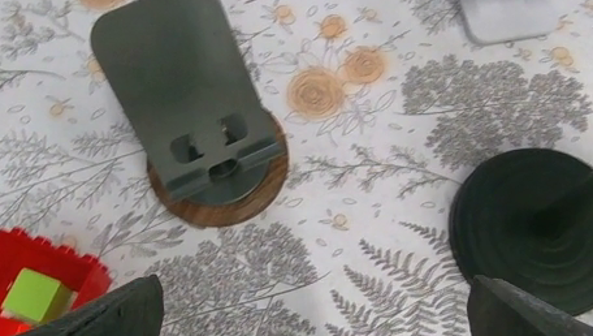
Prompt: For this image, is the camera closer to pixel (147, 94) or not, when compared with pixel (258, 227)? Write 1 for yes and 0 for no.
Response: 1

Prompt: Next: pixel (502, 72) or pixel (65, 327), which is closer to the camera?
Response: Pixel (65, 327) is in front.

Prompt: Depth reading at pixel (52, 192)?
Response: Pixel (52, 192) sits about 37.5 centimeters away.

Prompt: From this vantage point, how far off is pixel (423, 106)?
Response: About 39.0 centimeters from the camera.

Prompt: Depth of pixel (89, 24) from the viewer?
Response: Approximately 42.4 centimeters.

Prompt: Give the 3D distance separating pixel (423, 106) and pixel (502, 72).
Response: About 6.4 centimeters, straight-line.

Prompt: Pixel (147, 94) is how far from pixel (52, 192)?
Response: Straight line: 12.9 centimeters.

